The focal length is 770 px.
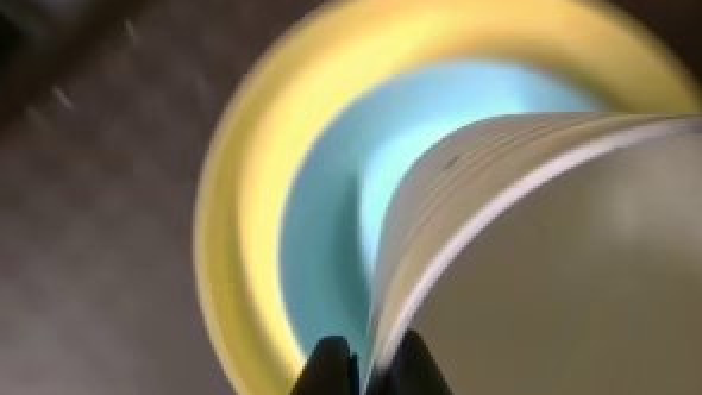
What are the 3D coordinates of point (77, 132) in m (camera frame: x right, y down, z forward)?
(-0.104, -0.025, 0.293)

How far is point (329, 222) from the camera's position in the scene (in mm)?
275

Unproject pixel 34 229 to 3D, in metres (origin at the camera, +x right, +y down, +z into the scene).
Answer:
(-0.118, 0.012, 0.290)

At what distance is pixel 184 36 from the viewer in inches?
11.68

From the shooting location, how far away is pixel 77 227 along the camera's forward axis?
29.0 cm

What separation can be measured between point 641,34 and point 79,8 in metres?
0.216

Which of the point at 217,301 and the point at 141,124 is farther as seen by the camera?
the point at 141,124

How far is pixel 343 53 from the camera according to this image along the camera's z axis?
0.915 ft

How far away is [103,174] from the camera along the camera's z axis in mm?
292

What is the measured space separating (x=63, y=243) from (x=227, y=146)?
0.074 m

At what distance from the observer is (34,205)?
0.291 m

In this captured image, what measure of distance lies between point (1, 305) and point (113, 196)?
5.6 centimetres

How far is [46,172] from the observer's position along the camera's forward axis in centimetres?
29.2

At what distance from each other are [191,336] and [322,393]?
0.709 feet

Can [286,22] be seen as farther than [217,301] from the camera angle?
Yes

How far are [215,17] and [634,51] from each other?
0.519ft

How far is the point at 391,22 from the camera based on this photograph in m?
0.277

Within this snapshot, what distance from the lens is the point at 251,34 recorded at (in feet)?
0.971

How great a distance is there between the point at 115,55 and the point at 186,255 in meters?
0.083

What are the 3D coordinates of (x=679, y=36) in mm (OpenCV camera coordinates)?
(127, -62, 293)
